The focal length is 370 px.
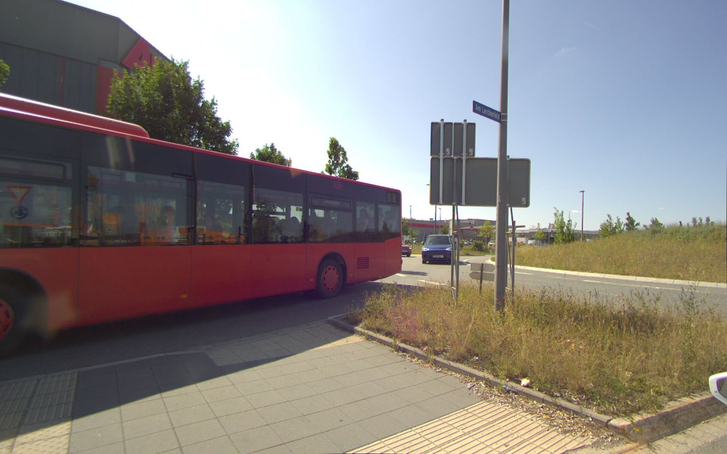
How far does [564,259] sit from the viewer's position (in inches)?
632

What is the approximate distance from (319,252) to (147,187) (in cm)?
360

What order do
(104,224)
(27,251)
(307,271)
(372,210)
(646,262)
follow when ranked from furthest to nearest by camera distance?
(646,262), (372,210), (307,271), (104,224), (27,251)

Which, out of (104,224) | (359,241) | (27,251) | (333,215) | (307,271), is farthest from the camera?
(359,241)

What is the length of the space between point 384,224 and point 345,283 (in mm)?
2423

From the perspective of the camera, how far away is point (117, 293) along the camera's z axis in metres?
5.14

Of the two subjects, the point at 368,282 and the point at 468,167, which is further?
the point at 368,282

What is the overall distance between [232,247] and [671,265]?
1366 centimetres

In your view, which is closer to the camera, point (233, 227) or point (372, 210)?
point (233, 227)

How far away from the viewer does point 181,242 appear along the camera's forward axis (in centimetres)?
579

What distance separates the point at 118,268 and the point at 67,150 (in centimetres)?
157

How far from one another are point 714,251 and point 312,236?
1596 cm

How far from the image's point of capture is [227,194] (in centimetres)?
922

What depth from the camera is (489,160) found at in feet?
23.4

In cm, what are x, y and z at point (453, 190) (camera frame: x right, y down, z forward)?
(167, -71, 710)

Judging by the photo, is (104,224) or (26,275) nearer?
(26,275)

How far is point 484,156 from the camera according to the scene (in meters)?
7.11

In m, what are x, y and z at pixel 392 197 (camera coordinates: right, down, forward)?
(0.78, -0.92, 11.15)

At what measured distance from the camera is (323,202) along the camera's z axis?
39.5ft

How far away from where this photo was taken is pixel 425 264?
59.4 feet

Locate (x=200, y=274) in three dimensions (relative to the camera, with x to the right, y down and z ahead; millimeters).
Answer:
(-2730, 712, 6131)

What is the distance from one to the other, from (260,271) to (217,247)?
1.02m

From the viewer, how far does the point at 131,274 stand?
5280mm
